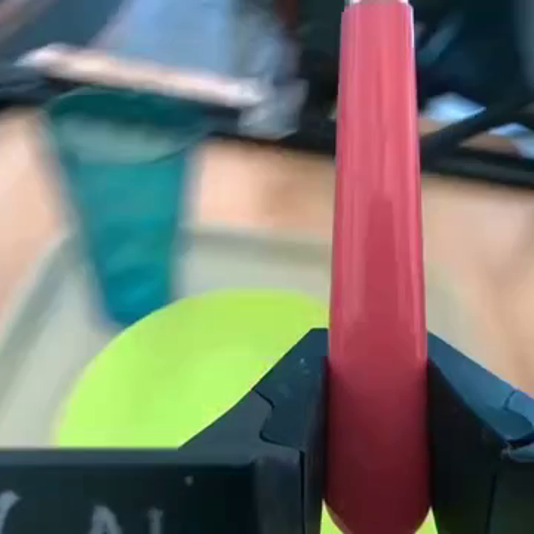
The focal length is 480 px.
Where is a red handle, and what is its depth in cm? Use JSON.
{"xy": [377, 459], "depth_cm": 8.0}
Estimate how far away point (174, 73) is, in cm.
67.7
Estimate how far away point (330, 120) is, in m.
0.597
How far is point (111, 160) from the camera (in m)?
0.257
